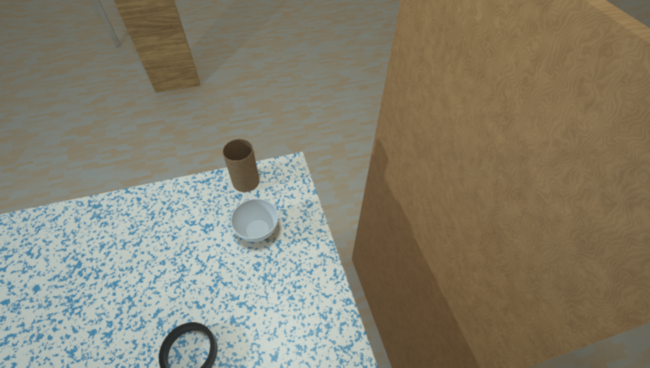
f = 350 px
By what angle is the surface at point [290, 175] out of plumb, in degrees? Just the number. 90
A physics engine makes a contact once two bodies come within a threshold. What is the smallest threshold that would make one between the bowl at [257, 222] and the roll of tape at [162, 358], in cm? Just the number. 16.8
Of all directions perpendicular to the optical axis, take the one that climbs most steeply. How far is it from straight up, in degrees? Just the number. 53
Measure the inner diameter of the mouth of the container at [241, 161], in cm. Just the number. 6.2
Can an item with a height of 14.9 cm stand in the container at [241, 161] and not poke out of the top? no
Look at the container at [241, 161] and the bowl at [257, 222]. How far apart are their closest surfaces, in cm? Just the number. 5.8
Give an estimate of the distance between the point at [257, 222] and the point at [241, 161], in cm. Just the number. 14.0
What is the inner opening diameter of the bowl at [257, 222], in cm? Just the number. 9.2
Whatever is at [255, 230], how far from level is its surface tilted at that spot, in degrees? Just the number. 0
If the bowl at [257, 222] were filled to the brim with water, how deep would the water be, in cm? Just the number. 4.9
